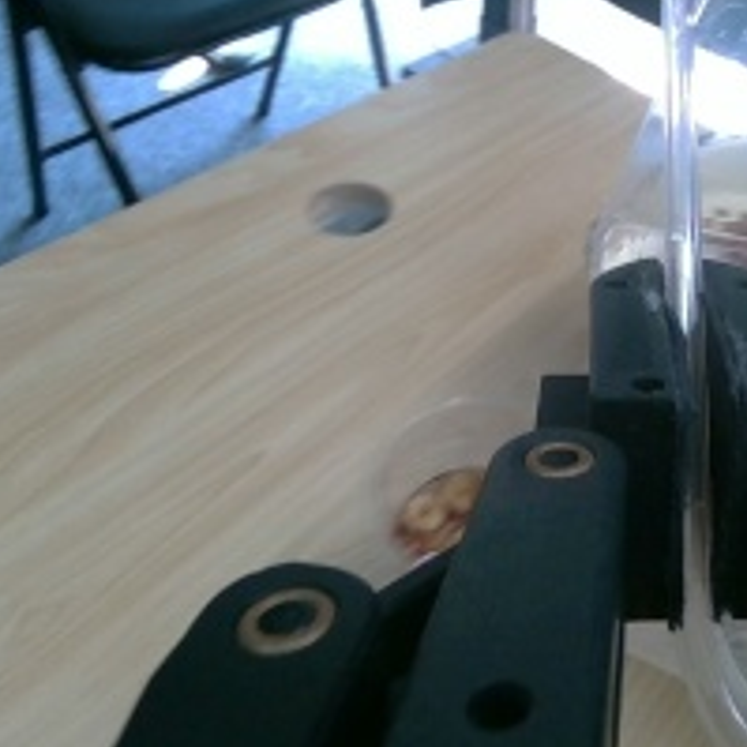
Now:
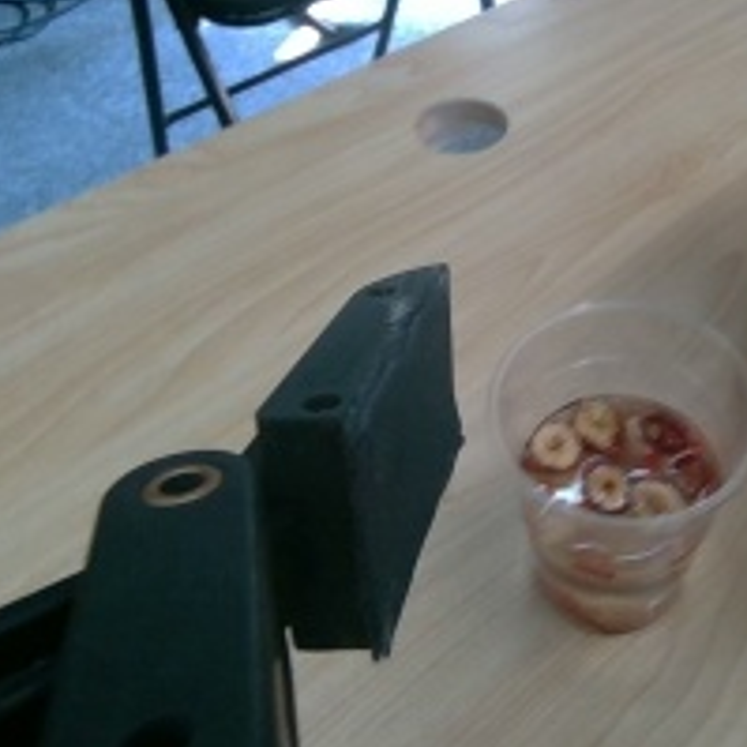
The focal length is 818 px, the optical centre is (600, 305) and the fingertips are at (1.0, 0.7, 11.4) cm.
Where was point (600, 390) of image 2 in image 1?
[464, 463]
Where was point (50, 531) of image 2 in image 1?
out of view
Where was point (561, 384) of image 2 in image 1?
[432, 459]
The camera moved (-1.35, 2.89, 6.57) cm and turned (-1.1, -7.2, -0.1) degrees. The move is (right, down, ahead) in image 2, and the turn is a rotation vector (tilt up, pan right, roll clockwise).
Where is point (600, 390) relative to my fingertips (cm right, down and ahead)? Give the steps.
In image 1: (464, 463)
Lens distortion: small
Without the rotation = (464, 463) rotated by (1.1, 7.2, 0.1) degrees = (568, 445)
Shift in y = 445 - 390 = 55 px
Pixels from centre = 445 - 305 = 140 px
Depth = (focal length * move down - pixels from centre * move ahead) / shift = (818 * 2.89 - 140 * 6.57) / 55 = (2364.02 - 919.8) / 55 = 1444.22 / 55 = 26.3 cm
Right of the camera = (x - centre x) * depth / focal length = (600 - 600) * 26.3 / 818 = 0.0 cm
Down from the camera = (y - centre y) * depth / focal length = (390 - 305) * 26.3 / 818 = 2.7 cm
Offset = (right, down, depth) - fingertips = (0.0, 2.7, 26.3) - (1.0, 0.7, 11.4) = (-1.0, 2.0, 14.9) cm
Between the fingers? no
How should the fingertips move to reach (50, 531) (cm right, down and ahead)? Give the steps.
In image 1: out of view, so can't triangulate
Depth by eye: about 27.9 cm
Right of the camera: about -19.0 cm
Down from the camera: about 7.8 cm
Offset = (right, down, depth) - fingertips = (-19.0, 7.8, 27.9) - (1.0, 0.7, 11.4) = (-20.0, 7.1, 16.5) cm
Between the fingers? no
